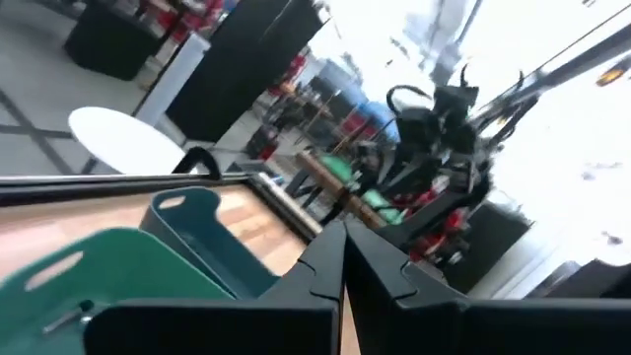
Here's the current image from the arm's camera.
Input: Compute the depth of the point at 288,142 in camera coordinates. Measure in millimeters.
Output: 5066
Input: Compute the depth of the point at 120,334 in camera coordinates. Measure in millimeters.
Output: 35
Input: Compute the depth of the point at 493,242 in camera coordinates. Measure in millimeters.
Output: 4530
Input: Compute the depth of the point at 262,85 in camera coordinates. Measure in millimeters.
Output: 3432
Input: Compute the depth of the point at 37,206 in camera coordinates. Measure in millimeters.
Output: 338
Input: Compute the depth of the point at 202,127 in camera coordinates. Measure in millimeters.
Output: 3219
